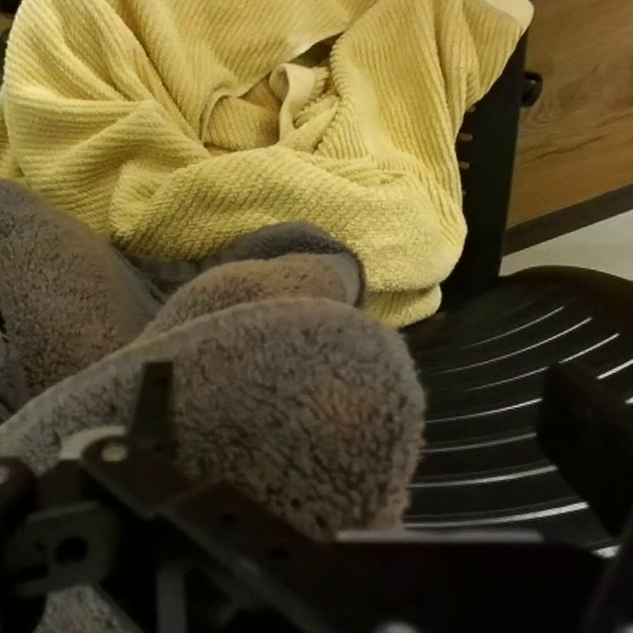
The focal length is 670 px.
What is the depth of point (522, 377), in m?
0.418
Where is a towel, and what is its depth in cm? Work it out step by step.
Position in the image: (229, 103)
Edges: (14, 25), (453, 147)
Span in the image = sqrt((453 - 14)**2 + (147 - 25)**2) = 456 px
True span ~ 37.7 cm
Depth = focal length * true span / span in the image = 670 * 37.7 / 456 = 55.4 cm
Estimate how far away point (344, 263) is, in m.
0.369
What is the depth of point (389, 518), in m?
0.151
